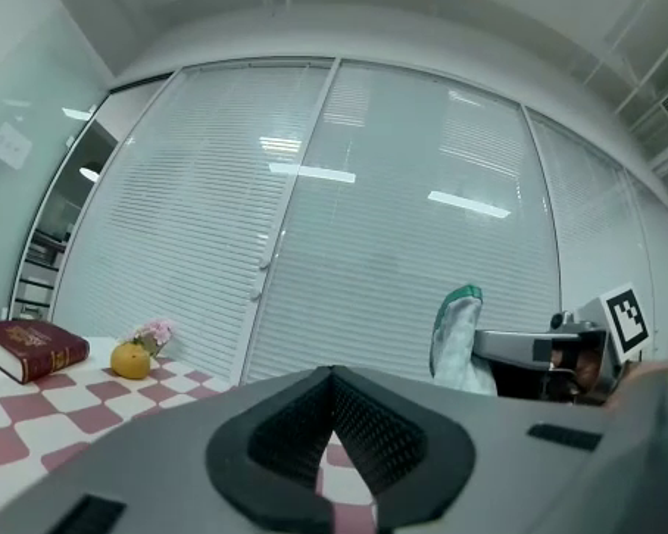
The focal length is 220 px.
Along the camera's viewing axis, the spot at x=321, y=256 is 70 centimetres out.
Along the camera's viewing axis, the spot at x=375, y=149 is 79 centimetres out.
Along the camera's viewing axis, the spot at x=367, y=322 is 65 centimetres out.
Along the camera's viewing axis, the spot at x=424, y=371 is 62 centimetres out.
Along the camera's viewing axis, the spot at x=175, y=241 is 70 centimetres out.
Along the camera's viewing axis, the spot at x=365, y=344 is 64 centimetres out.
